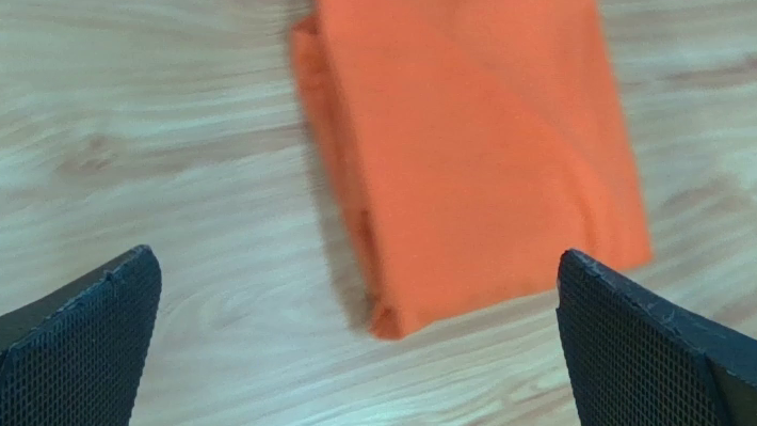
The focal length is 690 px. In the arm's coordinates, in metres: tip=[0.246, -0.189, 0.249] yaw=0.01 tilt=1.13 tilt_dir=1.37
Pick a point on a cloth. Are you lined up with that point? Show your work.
Cloth: at (452, 69)
Spot straight below the gripper: (174, 296)
Gap right in the picture ≈ 0.155 m
Gap up in the picture ≈ 0.140 m
Picture right, in the arm's axes = (cos(yaw), sin(yaw)) = (cos(0.01), sin(0.01)) = (1.000, 0.010)
Picture up, in the arm's axes = (-sin(yaw), cos(yaw)) = (-0.010, 1.000)
Move = gap right × picture right + gap up × picture up = 0.155 × (1.000, 0.010) + 0.140 × (-0.010, 1.000) = (0.154, 0.142) m
New position = tip + move = (0.246, -0.189) + (0.154, 0.142) = (0.400, -0.047) m
Length of the move = √(0.154² + 0.142²) = 0.209 m
Lined up (within 0.02 m)? 0.209 ≥ 0.02, so no
